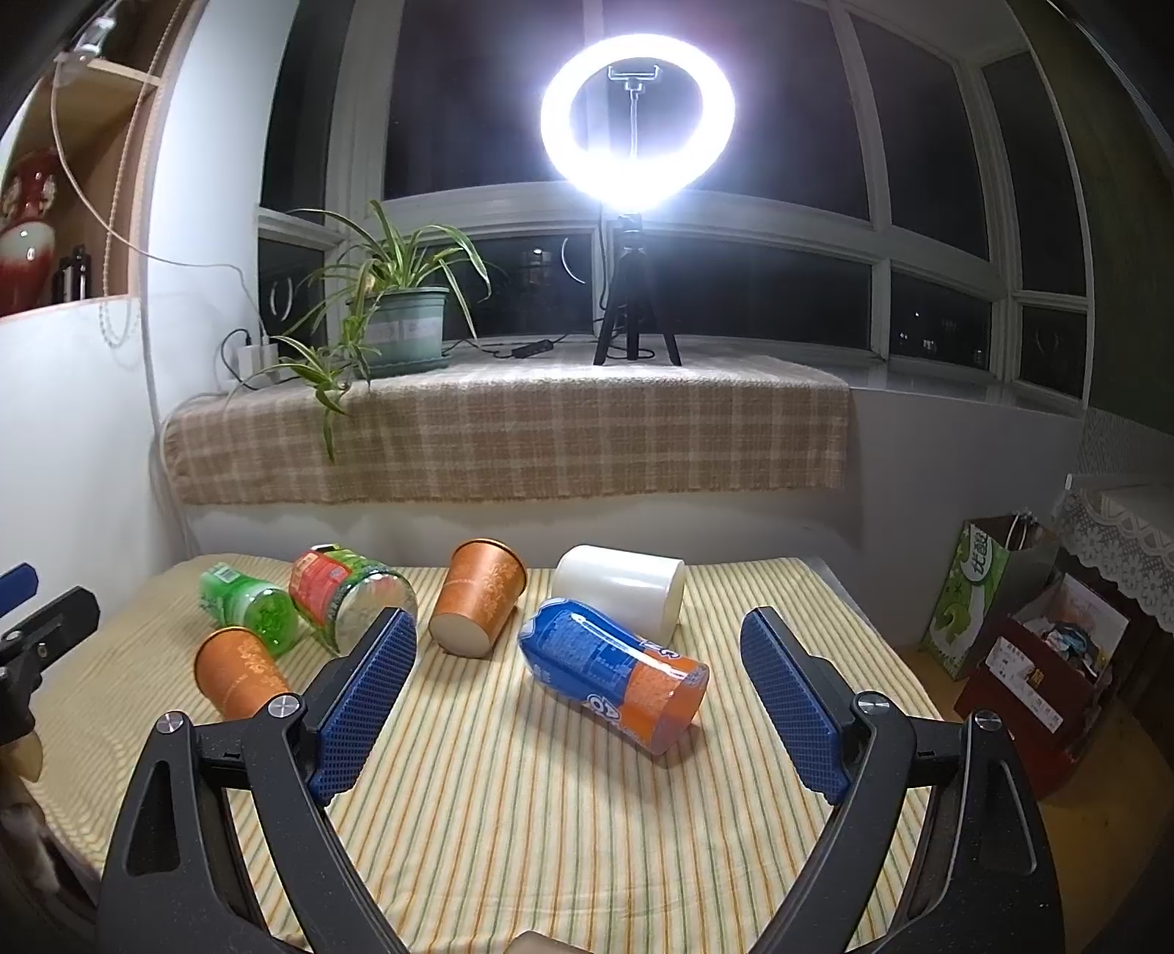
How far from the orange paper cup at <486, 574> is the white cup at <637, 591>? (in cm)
approx 12.1cm
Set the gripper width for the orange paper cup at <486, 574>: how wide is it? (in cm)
Around 5.8cm across.
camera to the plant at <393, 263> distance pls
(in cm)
The camera is 52.5cm from the plant at <393, 263>.
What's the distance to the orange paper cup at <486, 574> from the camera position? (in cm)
The depth is 35.2cm.
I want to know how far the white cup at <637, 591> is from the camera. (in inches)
I'd estimate 12.7in.
